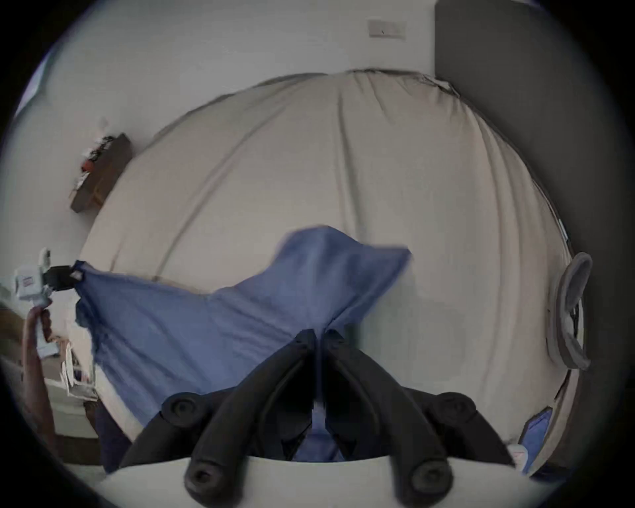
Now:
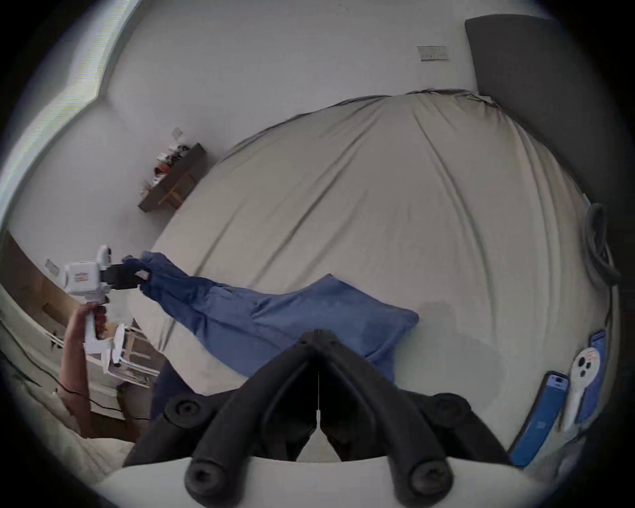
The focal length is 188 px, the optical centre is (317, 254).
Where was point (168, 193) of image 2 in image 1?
[93, 193]
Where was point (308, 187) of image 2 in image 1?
[181, 205]
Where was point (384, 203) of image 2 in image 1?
[246, 241]
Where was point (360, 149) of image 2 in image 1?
[252, 147]
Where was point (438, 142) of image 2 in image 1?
[357, 134]
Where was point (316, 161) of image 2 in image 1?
[202, 165]
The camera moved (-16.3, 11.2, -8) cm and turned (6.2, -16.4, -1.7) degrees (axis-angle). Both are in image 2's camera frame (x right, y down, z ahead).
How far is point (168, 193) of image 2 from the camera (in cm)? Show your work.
Match in image 1: (93, 193)
Lens distortion: too large to triangulate
Estimated depth ≈ 122.2 cm
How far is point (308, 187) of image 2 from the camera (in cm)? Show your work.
Match in image 1: (181, 205)
Lens distortion: too large to triangulate
Estimated depth ≈ 49.9 cm
